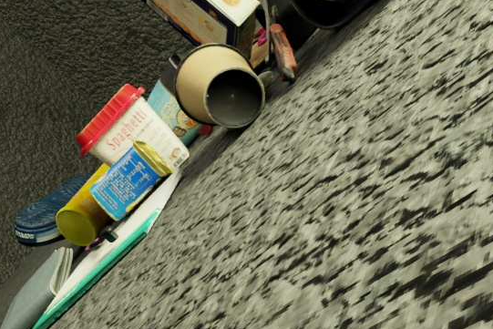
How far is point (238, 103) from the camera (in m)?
1.004
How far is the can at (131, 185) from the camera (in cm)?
101.2
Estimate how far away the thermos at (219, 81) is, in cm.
88.2
